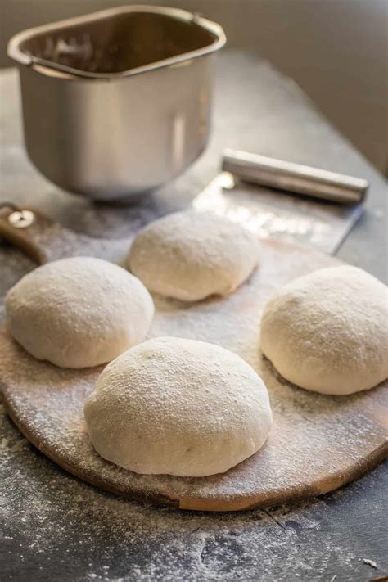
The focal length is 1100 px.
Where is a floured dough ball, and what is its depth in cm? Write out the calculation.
Location: (178, 409)
Endpoints: (85, 409), (270, 409)
Size in the image = 270 - 85 = 185 px
True size: about 11.1 cm
Distance = focal length * true size / size in the image = 1100 * 11.1 / 185 = 66.0 cm
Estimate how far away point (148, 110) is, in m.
0.831
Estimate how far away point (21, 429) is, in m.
0.687
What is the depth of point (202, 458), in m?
0.648
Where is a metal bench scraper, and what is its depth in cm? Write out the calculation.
Location: (286, 199)
Endpoints: (209, 184), (361, 214)
Size in the image = sqrt((361 - 209)^2 + (214 - 184)^2) = 155 px
True size: about 12.8 cm
Distance = focal length * true size / size in the image = 1100 * 12.8 / 155 = 90.8 cm
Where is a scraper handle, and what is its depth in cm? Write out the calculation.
Location: (294, 178)
Endpoints: (223, 161), (366, 192)
Size in the image = sqrt((366 - 223)^2 + (192 - 161)^2) = 146 px
True size: about 12.1 cm
Distance = focal length * true size / size in the image = 1100 * 12.1 / 146 = 91.2 cm
